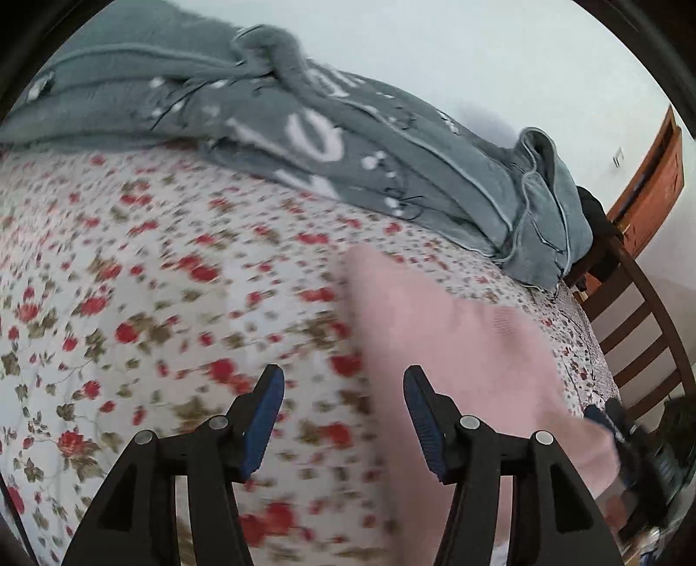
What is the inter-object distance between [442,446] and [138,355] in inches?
7.23

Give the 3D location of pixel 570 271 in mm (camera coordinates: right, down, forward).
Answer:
(740, -103, 638)

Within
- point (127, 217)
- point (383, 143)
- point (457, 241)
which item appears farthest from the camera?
point (457, 241)

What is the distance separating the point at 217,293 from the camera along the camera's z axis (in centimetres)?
20.4

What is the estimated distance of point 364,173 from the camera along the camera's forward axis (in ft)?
1.233

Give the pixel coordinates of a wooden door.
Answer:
(653,173)

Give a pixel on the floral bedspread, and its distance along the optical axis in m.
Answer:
[152, 283], 0.179 m

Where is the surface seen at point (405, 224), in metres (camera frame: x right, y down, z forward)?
(0.102, -0.131, 0.424)

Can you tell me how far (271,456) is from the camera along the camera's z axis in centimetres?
13.8

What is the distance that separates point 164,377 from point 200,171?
0.298 m

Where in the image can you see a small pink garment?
[456,339]

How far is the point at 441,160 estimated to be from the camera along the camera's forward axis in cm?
38.1

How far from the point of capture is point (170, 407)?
5.09 inches

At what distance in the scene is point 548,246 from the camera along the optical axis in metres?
0.472

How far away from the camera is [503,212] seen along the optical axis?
455mm

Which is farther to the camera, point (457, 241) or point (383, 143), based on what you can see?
point (457, 241)

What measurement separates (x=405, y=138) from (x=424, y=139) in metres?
0.041

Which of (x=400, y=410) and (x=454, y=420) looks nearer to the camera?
(x=454, y=420)

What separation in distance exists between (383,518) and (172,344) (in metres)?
0.185

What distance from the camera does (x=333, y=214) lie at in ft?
1.193
